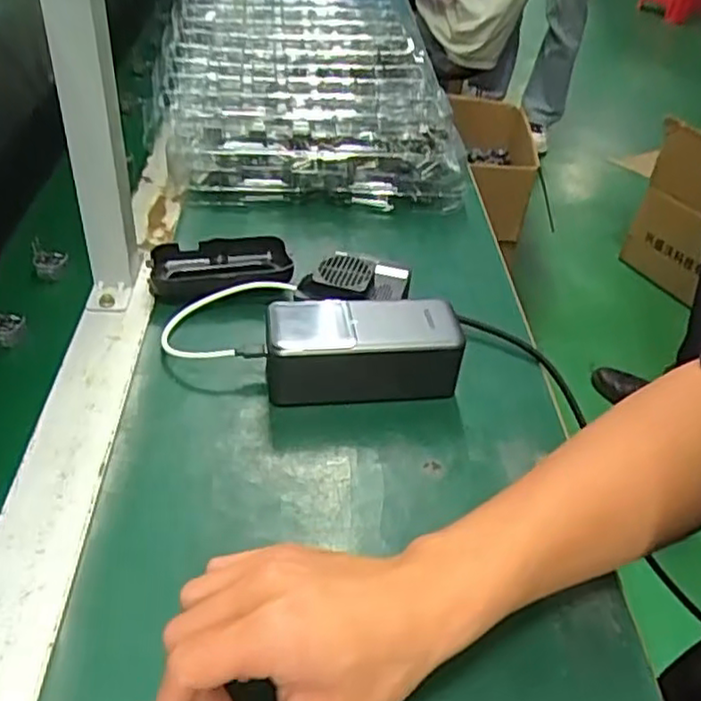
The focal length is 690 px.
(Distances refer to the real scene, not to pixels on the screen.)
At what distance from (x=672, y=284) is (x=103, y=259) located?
67.11 inches

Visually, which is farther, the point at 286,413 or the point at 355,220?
the point at 355,220

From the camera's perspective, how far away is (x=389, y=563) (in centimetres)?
32.4

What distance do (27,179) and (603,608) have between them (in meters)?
1.450

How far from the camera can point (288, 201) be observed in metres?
0.649

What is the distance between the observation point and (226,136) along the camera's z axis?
0.639 meters

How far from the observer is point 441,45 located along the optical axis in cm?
165.7

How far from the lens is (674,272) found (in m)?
1.850

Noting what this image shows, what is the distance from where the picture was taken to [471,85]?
2446 millimetres

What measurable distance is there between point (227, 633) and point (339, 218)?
46.3 centimetres

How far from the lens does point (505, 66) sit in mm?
2612

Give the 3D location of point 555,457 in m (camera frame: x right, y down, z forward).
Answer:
(0.110, 0.058, 0.370)

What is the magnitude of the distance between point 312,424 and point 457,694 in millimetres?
183

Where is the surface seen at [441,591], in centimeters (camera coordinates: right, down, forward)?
(4.0, 10.7, 30.4)

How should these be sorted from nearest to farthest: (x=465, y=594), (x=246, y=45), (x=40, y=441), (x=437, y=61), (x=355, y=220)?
(x=465, y=594)
(x=40, y=441)
(x=355, y=220)
(x=246, y=45)
(x=437, y=61)

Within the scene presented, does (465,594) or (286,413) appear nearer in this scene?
(465,594)

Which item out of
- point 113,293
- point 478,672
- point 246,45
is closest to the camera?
point 478,672

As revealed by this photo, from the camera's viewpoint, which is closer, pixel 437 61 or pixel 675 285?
pixel 437 61

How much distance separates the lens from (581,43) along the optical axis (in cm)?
257.4

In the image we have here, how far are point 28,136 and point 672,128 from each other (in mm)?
1507

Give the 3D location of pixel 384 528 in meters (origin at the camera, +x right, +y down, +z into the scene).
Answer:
(0.020, 0.104, 0.401)

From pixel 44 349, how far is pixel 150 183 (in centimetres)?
21.9

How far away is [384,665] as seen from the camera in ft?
0.926
